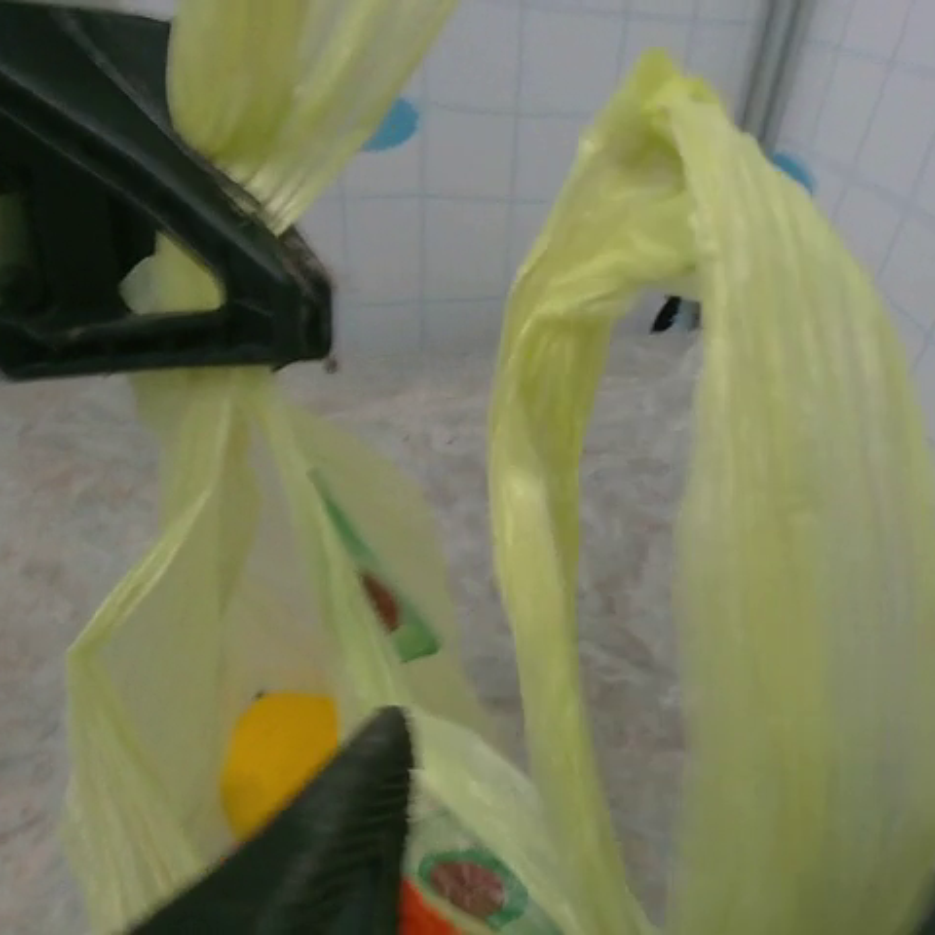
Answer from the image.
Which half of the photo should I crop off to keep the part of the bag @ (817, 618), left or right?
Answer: left
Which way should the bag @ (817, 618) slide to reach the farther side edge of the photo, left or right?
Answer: left
